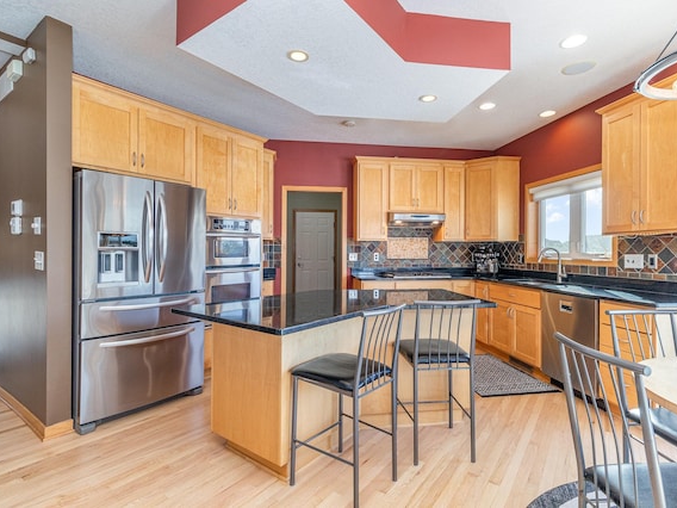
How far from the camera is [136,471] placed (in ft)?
6.92

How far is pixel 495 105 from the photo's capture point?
12.3 feet

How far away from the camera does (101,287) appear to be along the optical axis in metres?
2.55

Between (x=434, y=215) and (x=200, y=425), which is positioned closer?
(x=200, y=425)

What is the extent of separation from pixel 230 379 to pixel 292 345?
18.7 inches

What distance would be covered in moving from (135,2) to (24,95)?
1.18 metres

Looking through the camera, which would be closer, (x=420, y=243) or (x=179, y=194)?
(x=179, y=194)

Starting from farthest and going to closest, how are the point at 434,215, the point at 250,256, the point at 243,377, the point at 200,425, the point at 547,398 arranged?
the point at 434,215 > the point at 250,256 > the point at 547,398 > the point at 200,425 > the point at 243,377

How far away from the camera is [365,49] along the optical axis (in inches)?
84.1

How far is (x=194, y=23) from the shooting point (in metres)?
1.99

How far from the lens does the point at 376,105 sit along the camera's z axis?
2.98 m

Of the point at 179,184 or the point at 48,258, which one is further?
the point at 179,184

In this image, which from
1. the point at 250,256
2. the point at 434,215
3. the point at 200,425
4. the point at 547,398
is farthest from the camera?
the point at 434,215

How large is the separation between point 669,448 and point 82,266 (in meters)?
3.81

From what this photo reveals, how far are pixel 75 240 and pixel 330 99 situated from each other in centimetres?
201

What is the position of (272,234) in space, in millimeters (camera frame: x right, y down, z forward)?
(-797, -237, 4556)

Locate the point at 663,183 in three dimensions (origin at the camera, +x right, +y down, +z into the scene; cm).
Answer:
(228, -50, 267)

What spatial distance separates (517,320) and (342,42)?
3.14 meters

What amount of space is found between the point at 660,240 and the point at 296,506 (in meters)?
3.31

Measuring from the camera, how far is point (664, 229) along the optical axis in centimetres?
266

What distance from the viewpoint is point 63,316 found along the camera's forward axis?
2459 mm

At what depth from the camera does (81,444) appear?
2381 mm

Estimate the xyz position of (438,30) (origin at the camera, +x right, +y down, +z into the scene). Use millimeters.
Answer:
(611, -1374, 2332)
